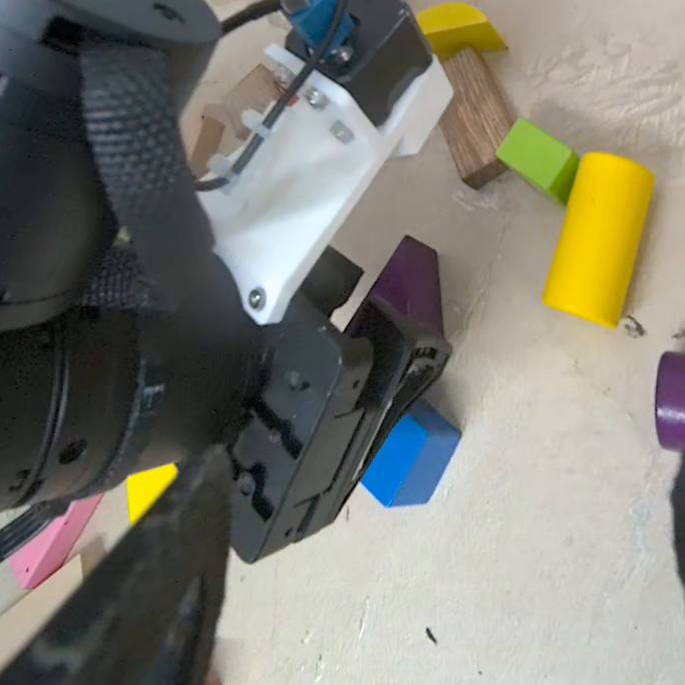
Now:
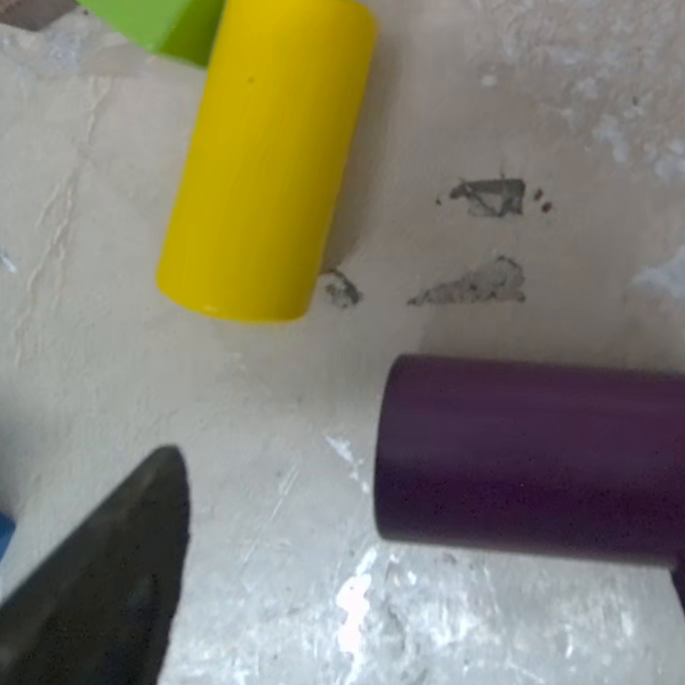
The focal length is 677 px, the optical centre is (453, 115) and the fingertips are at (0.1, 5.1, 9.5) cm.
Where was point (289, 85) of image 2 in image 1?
[611, 204]
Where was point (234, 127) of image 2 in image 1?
[585, 223]
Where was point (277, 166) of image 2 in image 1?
[604, 243]
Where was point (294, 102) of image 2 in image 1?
[613, 213]
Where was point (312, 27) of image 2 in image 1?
[623, 177]
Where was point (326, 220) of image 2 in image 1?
[627, 282]
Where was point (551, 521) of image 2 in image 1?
out of view
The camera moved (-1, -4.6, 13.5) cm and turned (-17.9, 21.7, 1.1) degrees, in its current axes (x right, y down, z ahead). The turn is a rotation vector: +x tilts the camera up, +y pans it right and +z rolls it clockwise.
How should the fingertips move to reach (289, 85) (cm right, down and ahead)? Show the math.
In image 1: (611, 204)
Lens distortion: small, but non-square pixels can throw off triangulation
Depth ≈ 12.4 cm
Right of the camera = (x − centre x) × depth ÷ focal length = (289 − 453) × 12.4 ÷ 677 = -3.0 cm
Down from the camera = (y − centre y) × depth ÷ focal length = (85 − 115) × 12.4 ÷ 677 = -0.5 cm
Offset = (right, down, depth) − fingertips = (-3.0, -0.5, 12.4) − (0.1, 5.1, 9.5) = (-3.1, -5.6, 2.9) cm
Would the fingertips close on that exact spot? no
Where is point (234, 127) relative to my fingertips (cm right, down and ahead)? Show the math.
In image 1: (585, 223)
Lens distortion: small, but non-square pixels can throw off triangulation
Depth ≈ 12.4 cm
Right of the camera = (x − centre x) × depth ÷ focal length = (234 − 453) × 12.4 ÷ 677 = -4.0 cm
Down from the camera = (y − centre y) × depth ÷ focal length = (127 − 115) × 12.4 ÷ 677 = 0.2 cm
Offset = (right, down, depth) − fingertips = (-4.0, 0.2, 12.4) − (0.1, 5.1, 9.5) = (-4.1, -4.9, 2.9) cm
Would the fingertips close on that exact spot? no
